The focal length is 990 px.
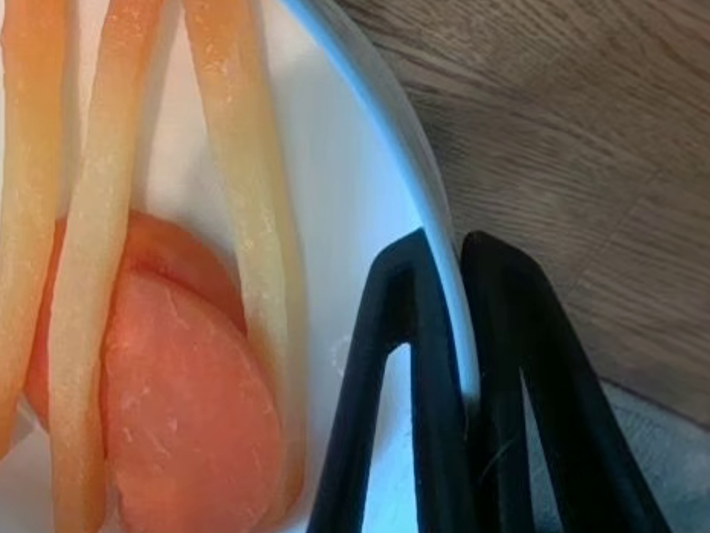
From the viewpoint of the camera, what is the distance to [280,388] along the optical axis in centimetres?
14.2

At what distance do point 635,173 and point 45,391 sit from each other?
0.450m

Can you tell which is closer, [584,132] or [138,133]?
[138,133]

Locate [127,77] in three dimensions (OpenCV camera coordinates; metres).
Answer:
(-0.030, -0.025, 0.133)

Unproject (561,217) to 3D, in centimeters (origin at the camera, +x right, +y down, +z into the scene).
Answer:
(11.9, -2.8, 56.6)

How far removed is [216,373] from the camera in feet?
0.464

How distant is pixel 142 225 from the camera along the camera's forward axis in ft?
0.474

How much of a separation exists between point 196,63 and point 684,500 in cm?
61.6

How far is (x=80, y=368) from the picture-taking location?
146 millimetres

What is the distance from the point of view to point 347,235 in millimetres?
137

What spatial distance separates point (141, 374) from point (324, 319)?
0.028 m

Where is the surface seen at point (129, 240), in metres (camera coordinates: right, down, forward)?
(-0.033, -0.004, 0.144)

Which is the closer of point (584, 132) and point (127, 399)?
point (127, 399)

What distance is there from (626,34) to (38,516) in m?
0.428

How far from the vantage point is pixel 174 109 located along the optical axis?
0.452 ft

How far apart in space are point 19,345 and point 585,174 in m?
0.445

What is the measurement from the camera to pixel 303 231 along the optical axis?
139 mm

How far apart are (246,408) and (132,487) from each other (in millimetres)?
26

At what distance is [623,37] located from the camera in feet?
1.668

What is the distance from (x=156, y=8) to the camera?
130 mm
